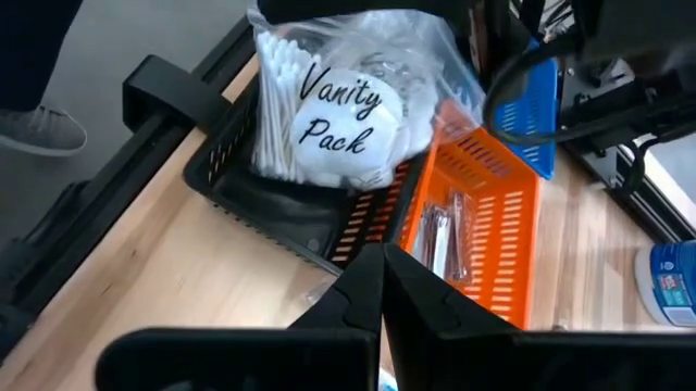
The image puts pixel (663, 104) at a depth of 354 millimetres.
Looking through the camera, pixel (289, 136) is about 191 millimetres away.
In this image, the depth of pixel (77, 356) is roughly 158 millimetres.
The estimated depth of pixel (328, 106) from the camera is 181 millimetres.
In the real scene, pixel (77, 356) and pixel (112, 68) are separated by 940 millimetres, point to point.
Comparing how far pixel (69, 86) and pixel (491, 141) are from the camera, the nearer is pixel (491, 141).
